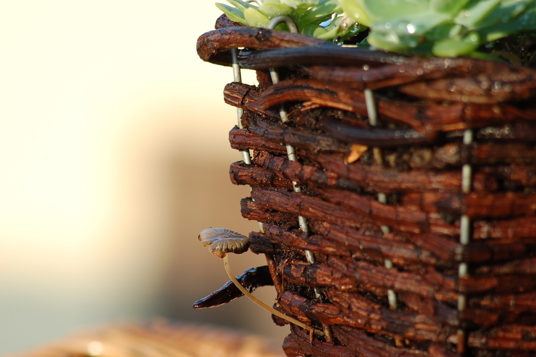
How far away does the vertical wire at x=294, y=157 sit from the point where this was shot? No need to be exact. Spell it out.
Thirty centimetres.
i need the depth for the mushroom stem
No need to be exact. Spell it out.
Thirty-three centimetres.
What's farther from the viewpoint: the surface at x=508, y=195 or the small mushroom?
The small mushroom.
